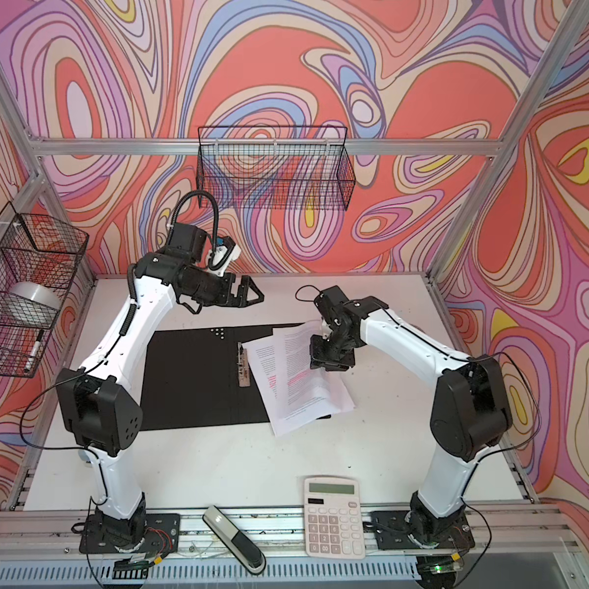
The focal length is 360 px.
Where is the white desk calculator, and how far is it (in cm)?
(334, 525), 73.9 cm
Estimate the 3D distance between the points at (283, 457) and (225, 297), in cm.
42.1
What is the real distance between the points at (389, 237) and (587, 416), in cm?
68.1
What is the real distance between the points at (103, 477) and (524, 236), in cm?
104.7
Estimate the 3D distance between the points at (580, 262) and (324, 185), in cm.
61.0
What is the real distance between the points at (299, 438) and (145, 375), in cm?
44.3
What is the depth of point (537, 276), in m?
0.82
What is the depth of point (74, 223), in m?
1.10
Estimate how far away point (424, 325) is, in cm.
110.8
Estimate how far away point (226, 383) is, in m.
0.97
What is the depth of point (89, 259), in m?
1.22
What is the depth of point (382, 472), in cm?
82.8
